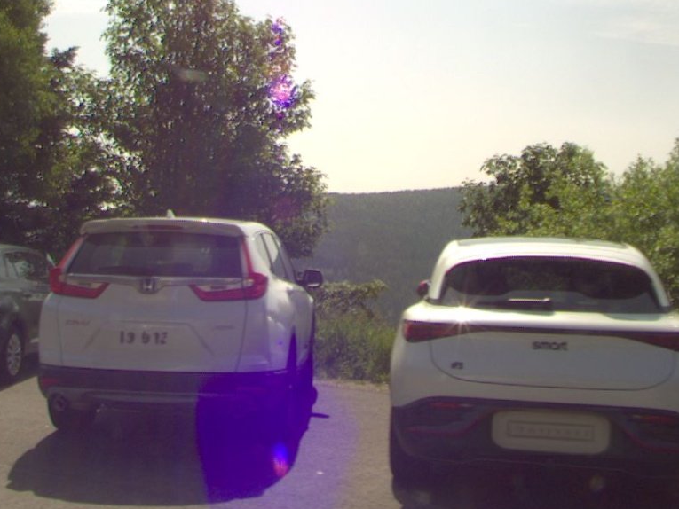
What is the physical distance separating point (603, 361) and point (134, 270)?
11.9 ft

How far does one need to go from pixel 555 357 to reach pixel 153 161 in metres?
16.0

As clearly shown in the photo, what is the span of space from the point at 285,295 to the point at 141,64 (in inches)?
576

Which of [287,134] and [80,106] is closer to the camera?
[80,106]

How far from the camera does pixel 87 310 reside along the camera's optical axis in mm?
5898

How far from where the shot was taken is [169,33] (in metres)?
19.5

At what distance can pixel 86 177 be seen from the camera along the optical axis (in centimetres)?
1974

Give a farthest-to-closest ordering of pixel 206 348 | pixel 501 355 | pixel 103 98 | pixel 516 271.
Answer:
pixel 103 98 > pixel 206 348 > pixel 516 271 > pixel 501 355

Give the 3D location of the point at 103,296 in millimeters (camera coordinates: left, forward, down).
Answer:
(1635, 5895, 278)

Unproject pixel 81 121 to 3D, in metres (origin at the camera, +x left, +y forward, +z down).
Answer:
(5.96, 19.52, -2.94)

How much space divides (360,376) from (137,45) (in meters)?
13.3

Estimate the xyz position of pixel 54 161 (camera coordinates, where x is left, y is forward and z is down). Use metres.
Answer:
(7.30, 21.65, -2.27)

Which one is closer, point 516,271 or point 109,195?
point 516,271

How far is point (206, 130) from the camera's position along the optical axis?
19077 mm

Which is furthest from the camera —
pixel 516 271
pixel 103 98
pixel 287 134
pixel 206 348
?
pixel 287 134

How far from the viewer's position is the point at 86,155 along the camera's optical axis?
19.3m

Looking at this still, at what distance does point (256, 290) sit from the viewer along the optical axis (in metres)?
6.07

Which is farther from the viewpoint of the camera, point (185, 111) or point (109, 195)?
point (109, 195)

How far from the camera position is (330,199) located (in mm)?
21053

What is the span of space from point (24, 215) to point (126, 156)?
310 centimetres

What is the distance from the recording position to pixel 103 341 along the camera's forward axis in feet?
19.4

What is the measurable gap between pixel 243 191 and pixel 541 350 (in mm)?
14052

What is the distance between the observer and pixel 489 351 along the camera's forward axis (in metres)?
4.88
